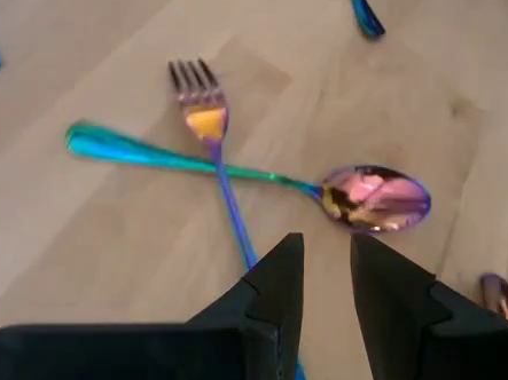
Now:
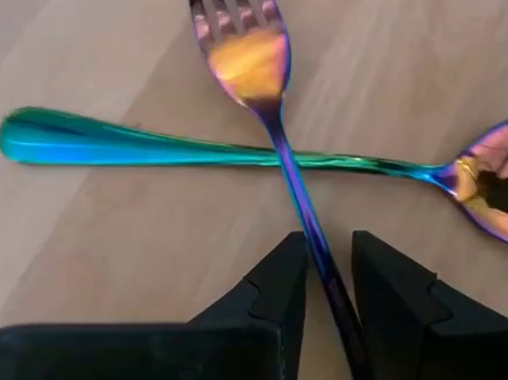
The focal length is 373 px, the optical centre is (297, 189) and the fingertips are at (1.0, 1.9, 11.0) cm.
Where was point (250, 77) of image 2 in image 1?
[205, 126]
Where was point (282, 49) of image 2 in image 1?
[223, 115]
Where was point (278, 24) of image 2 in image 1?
[222, 102]
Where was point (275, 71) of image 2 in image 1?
[219, 126]
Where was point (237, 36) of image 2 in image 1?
[200, 104]
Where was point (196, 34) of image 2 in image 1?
[177, 99]
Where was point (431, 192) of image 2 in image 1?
[308, 199]
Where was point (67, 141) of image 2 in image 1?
[107, 145]
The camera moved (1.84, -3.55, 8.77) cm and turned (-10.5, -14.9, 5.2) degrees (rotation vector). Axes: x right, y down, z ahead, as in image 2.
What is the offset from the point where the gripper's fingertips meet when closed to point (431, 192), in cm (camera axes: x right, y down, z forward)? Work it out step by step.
In image 1: (308, 199)
Lens distortion: small
With the camera's turn undone = (308, 199) rotated by (10.5, 14.9, -5.2) degrees = (407, 123)
Disparity in y = 123 − 192 = -69 px
Pixels from centre = 123 − 189 = -66 px
Depth = (focal length × move down − pixels from centre × move ahead) / disparity = (373 × (-3.55) − (-66) × 8.77) / (-69) = (-1324.15 − (-578.82)) / (-69) = -745.33 / (-69) = 10.8 cm
Right of the camera = (x − centre x) × depth / focal length = (431 − 297) × 10.8 / 373 = 3.9 cm
Down from the camera = (y − centre y) × depth / focal length = (192 − 189) × 10.8 / 373 = 0.1 cm
From the fingertips = (right, down, depth) − fingertips = (3.9, 0.1, 10.8) − (1.0, 1.9, 11.0) = (2.9, -1.8, -0.2) cm
Between the fingers? maybe
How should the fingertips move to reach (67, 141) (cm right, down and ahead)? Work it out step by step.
In image 1: (107, 145)
Lens distortion: small
With the camera's turn undone = (107, 145) rotated by (10.5, 14.9, -5.2) degrees = (207, 93)
Disparity in x = 207 − 67 = 140 px
Pixels from centre = 207 − 297 = -90 px
Depth = (focal length × move right − pixels from centre × move ahead) / disparity = (373 × 1.84 − (-90) × 8.77) / 140 = (686.32 − (-789.3)) / 140 = 1475.62 / 140 = 10.5 cm
Right of the camera = (x − centre x) × depth / focal length = (67 − 297) × 10.5 / 373 = -6.5 cm
Down from the camera = (y − centre y) × depth / focal length = (141 − 189) × 10.5 / 373 = -1.4 cm
From the fingertips = (right, down, depth) − fingertips = (-6.5, -1.4, 10.5) − (1.0, 1.9, 11.0) = (-7.5, -3.3, -0.5) cm
Between the fingers? no
